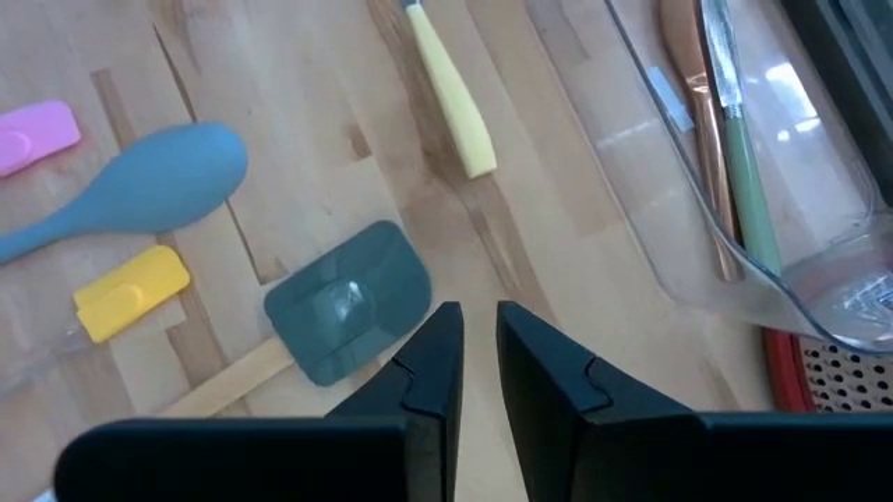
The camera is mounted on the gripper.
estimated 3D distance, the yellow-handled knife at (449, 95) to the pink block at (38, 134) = 23.2 cm
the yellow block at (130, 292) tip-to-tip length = 6.0 cm
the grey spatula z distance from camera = 24.5 cm
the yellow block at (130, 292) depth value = 24.3 cm
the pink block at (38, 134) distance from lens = 25.1 cm
